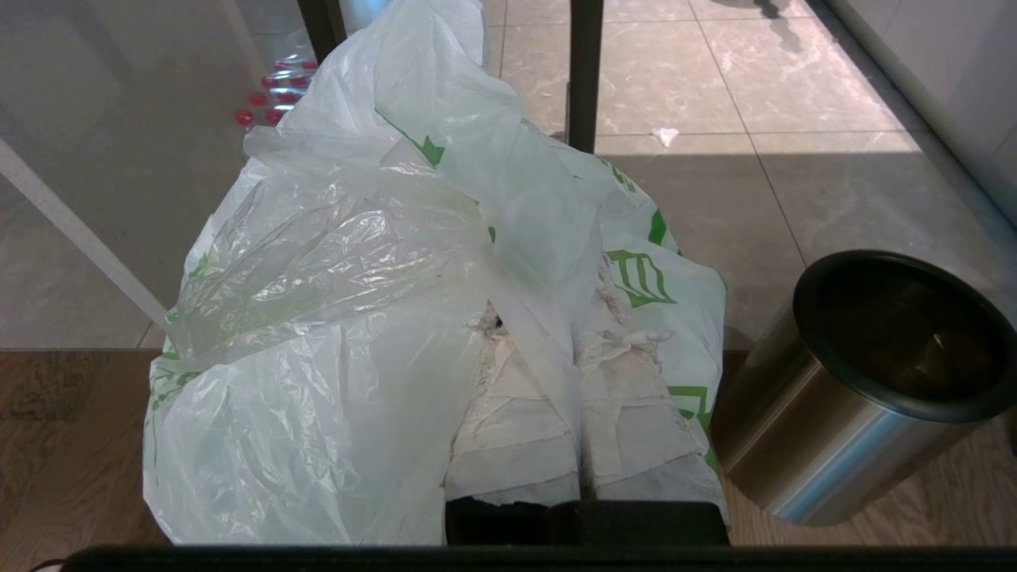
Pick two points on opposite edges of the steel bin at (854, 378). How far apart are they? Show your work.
Physical size: about 22.4 cm
Edge pixels: (794, 290), (916, 468)
Size in the image = sqrt((916 - 794)^2 + (468 - 290)^2) = 216 px
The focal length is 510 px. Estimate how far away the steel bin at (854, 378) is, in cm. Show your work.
Distance from the camera = focal length * physical size / size in the image = 510 * 22.4 / 216 = 52.9 cm
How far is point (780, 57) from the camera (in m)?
1.484
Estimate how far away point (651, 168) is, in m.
1.176
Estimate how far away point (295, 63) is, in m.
1.127
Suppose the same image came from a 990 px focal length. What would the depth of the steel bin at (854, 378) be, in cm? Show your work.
Distance from the camera = focal length * physical size / size in the image = 990 * 22.4 / 216 = 102.7 cm
